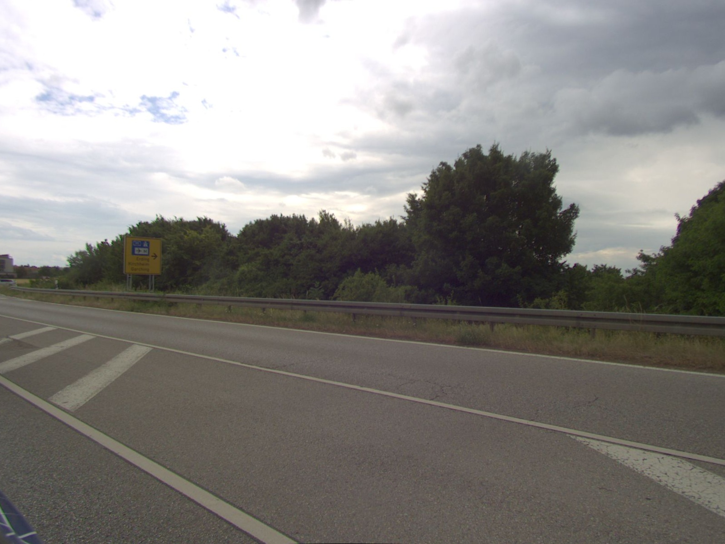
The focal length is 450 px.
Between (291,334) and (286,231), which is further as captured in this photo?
(286,231)

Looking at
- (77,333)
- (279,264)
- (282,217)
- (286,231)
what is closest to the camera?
(77,333)

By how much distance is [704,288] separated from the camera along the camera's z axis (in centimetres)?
1168

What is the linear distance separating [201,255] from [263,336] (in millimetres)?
27195

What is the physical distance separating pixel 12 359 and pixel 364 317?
866 cm

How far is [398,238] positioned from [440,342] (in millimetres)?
17388

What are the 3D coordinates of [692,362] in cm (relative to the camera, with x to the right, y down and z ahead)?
(502, 134, 704)

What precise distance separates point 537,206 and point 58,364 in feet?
61.8

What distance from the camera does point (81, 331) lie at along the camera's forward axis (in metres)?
12.8

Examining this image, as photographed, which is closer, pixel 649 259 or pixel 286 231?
pixel 649 259

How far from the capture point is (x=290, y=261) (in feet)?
97.0

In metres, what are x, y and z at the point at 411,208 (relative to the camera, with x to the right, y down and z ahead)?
(3.06, -3.87, 28.67)

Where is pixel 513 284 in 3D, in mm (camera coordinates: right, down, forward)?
(6387, 489, 19332)

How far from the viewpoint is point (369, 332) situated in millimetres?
11020

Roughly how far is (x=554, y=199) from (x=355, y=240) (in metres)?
12.2

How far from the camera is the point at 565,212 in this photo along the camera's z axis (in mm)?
21248

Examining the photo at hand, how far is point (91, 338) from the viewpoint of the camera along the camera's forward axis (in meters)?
11.0

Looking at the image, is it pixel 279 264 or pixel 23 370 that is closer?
pixel 23 370

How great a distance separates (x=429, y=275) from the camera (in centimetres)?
2143

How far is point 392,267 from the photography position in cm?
2511

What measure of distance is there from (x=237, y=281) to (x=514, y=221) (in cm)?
1813

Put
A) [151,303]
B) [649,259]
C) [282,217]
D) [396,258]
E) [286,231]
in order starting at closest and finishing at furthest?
[649,259]
[151,303]
[396,258]
[286,231]
[282,217]

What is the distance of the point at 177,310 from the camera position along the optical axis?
17.8m
